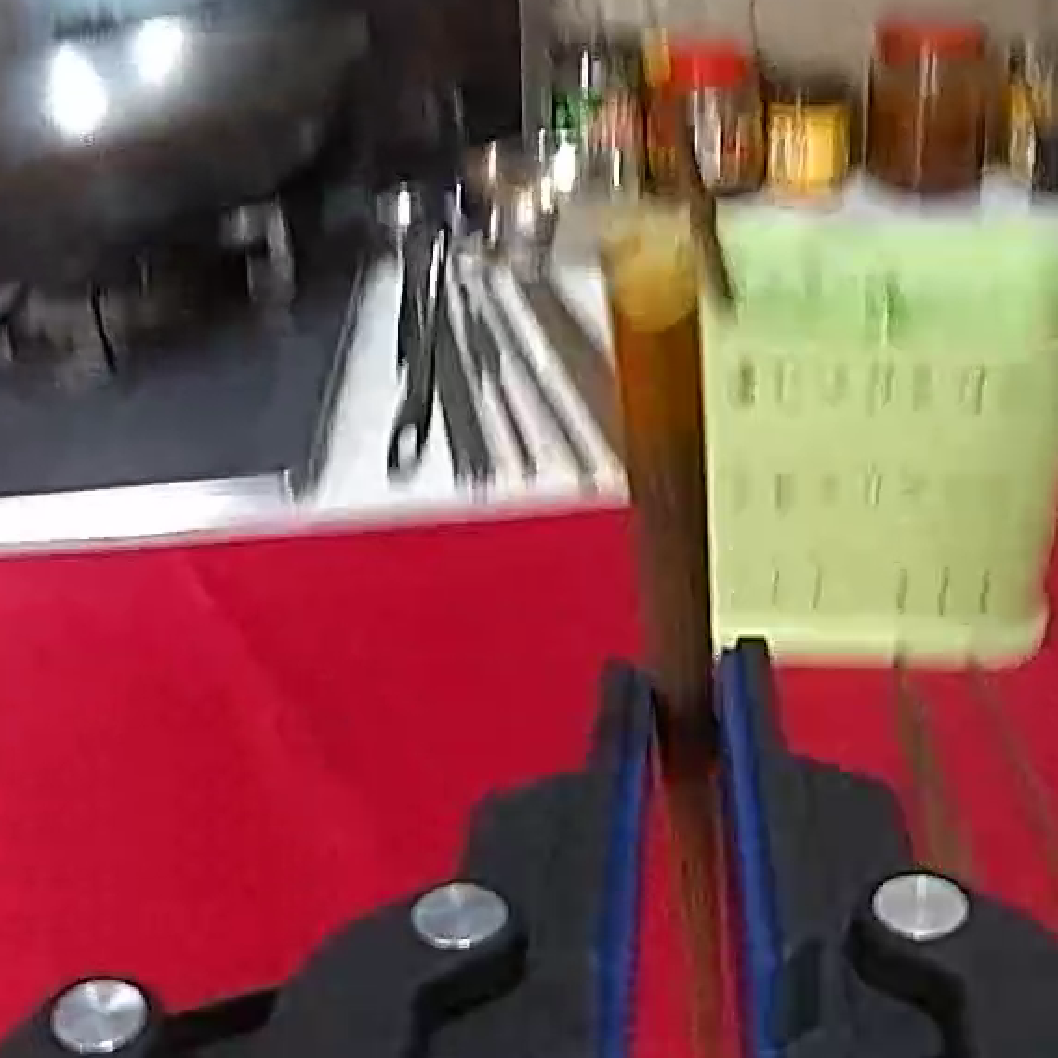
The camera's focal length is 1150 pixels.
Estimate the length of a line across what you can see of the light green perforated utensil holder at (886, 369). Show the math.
True span: about 15.8 cm
Edges: (886, 659), (898, 224)
Span in pixels = sqrt((898 - 886)^2 + (659 - 224)^2) = 435 px
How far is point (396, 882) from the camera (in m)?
0.315
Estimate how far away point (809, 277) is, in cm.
41.6
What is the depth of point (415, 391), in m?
0.589
